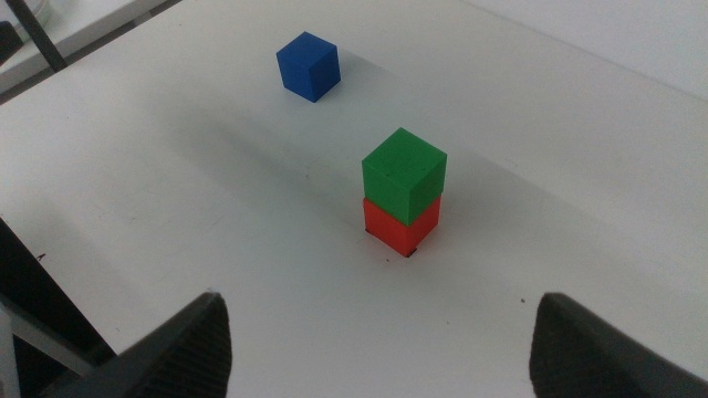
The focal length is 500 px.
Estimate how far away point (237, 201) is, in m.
0.523
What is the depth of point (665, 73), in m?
0.559
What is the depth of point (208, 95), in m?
0.620
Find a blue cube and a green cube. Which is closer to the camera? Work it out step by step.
Blue cube: at (308, 60), depth ≈ 55.7 cm
Green cube: at (404, 165), depth ≈ 39.7 cm
Depths: 39.7 < 55.7
Closer: green cube
